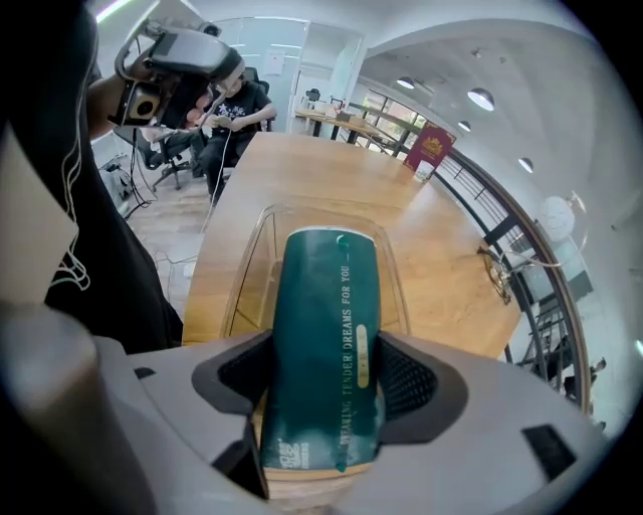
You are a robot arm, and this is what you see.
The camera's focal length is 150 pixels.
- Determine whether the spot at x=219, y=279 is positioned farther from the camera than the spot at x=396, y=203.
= no
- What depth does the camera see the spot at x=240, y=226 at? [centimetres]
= 25.9
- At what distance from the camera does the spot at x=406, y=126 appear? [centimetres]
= 115.7
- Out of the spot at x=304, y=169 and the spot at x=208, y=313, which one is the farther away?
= spot at x=304, y=169
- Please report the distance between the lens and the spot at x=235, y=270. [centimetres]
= 21.5
